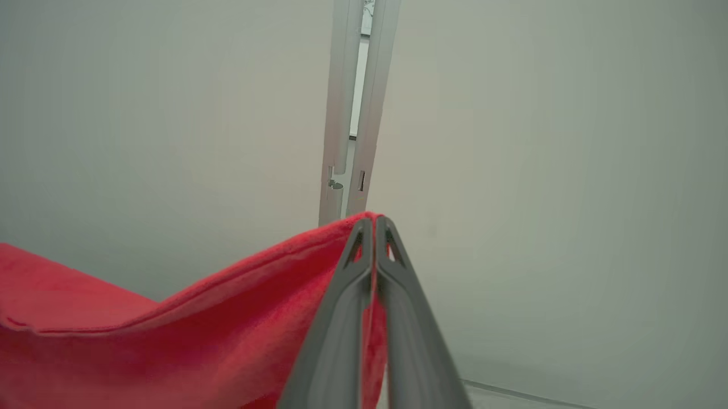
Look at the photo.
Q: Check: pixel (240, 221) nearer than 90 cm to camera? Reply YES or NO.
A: YES.
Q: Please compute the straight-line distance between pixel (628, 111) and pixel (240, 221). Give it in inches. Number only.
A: 24.7
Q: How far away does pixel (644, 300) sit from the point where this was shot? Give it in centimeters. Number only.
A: 49.5
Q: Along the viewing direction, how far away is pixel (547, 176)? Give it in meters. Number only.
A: 0.426
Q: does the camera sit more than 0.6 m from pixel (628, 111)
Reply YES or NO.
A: NO.
